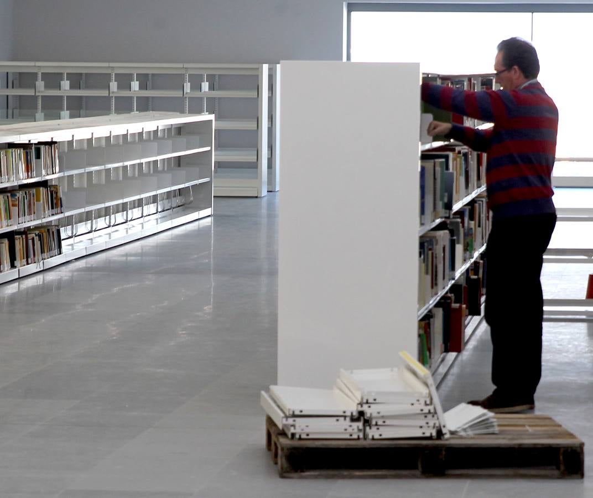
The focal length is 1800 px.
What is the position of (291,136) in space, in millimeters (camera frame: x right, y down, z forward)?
(-19, -446, 7155)

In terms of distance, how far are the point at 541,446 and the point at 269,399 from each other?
3.49 ft

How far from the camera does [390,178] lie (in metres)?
7.14

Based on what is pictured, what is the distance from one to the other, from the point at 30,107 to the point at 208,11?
352 centimetres

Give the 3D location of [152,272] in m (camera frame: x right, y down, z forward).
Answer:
(-1.17, 0.19, 14.64)

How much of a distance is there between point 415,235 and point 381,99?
0.57m

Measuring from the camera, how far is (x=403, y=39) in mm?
30093

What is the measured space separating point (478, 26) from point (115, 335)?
19.6 meters

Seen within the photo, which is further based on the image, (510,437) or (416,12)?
(416,12)

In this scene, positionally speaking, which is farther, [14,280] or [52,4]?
[52,4]

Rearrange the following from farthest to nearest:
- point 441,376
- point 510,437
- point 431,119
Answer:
point 441,376 > point 431,119 > point 510,437

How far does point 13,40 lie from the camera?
97.7ft

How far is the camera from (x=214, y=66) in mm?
24519

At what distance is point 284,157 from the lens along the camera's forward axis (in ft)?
23.6

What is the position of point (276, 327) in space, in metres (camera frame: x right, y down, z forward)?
(-0.12, 0.48, 10.99)

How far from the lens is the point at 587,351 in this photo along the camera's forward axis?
10.1 meters

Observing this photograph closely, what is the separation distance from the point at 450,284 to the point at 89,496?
11.7ft

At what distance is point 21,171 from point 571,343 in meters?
5.43

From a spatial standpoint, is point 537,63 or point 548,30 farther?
point 548,30

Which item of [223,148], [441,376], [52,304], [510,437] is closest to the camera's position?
[510,437]

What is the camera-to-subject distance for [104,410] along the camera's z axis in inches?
306

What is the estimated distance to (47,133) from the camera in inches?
573

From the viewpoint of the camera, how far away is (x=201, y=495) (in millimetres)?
5888
